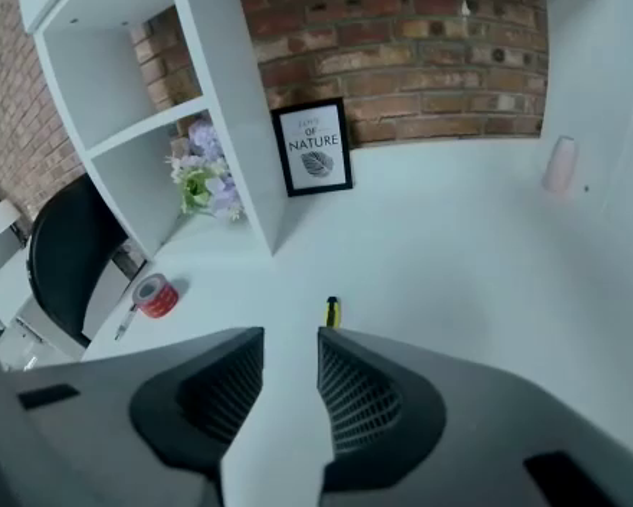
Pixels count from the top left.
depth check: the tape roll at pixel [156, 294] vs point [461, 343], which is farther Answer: the tape roll at pixel [156, 294]
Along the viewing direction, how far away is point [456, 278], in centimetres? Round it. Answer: 27cm
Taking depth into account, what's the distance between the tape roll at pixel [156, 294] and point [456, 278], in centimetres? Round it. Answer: 42cm
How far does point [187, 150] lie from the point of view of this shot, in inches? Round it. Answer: 10in
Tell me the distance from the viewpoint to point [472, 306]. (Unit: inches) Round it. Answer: 10in
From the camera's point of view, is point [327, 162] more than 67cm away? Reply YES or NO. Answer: NO
